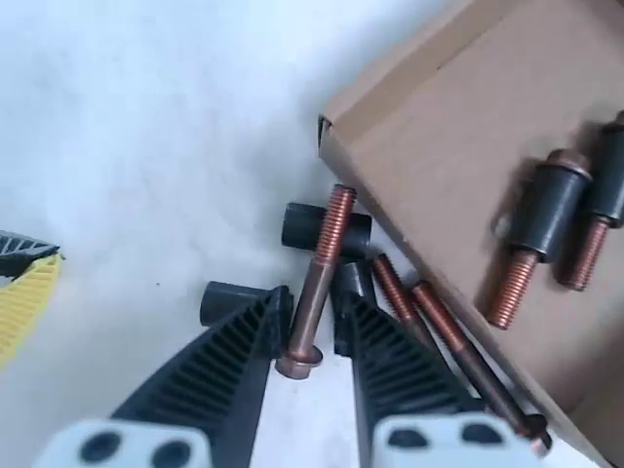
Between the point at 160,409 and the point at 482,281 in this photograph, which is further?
the point at 482,281

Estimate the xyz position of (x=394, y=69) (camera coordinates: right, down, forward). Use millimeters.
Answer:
(25, -57, 152)

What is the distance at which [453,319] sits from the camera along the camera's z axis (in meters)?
0.179

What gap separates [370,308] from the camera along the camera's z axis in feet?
0.403

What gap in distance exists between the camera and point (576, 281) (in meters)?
0.172

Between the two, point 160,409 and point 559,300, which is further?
point 559,300

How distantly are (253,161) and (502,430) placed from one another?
0.482ft

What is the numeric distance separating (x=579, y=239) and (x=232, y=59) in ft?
0.539

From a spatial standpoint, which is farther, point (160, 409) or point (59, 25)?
point (59, 25)

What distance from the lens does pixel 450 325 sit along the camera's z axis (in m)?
0.175

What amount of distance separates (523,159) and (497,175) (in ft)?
0.042

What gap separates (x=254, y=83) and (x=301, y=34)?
0.100 ft

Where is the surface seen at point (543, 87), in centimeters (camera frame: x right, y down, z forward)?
(9.4, -6.3, 18.9)

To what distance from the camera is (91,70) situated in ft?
0.639

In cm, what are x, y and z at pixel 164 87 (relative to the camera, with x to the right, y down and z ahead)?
(-7.0, -6.5, 19.5)

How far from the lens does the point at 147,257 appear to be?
0.619 feet

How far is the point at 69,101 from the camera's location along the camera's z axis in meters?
0.193

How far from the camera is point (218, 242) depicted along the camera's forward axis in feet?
0.622

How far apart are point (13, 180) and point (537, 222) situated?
0.710ft

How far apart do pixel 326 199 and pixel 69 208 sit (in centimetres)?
11.0

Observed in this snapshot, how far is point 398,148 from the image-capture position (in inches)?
7.35
